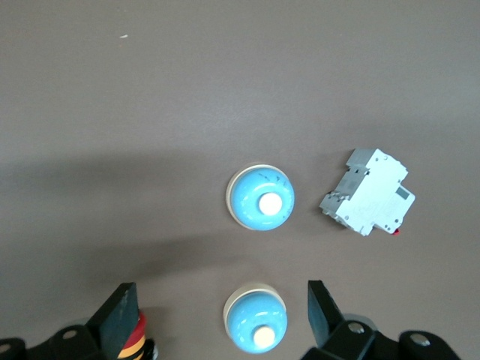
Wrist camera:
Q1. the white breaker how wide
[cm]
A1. About 6.9 centimetres

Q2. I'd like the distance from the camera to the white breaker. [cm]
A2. About 27.6 centimetres

